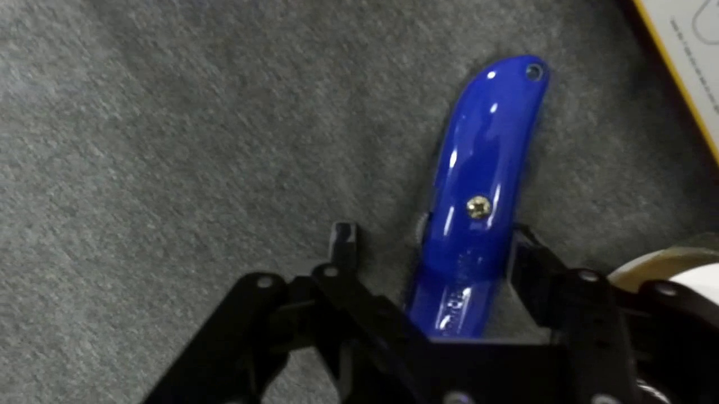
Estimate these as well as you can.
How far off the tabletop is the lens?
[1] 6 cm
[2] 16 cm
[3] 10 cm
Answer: [2] 16 cm
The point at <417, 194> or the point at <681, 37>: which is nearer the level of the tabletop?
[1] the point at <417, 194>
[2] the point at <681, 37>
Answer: [1] the point at <417, 194>
